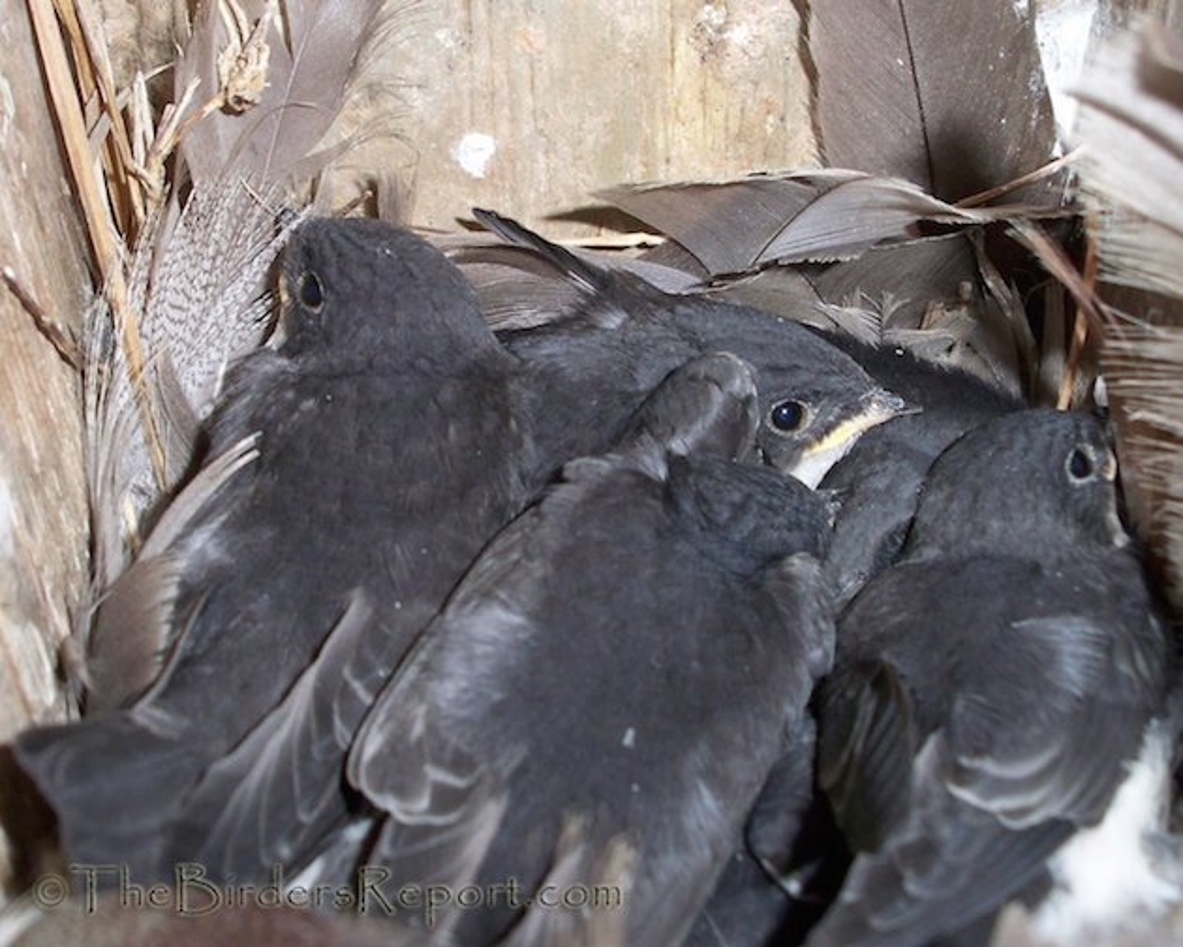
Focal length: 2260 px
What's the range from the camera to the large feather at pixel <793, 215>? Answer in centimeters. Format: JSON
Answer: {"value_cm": 29.8}
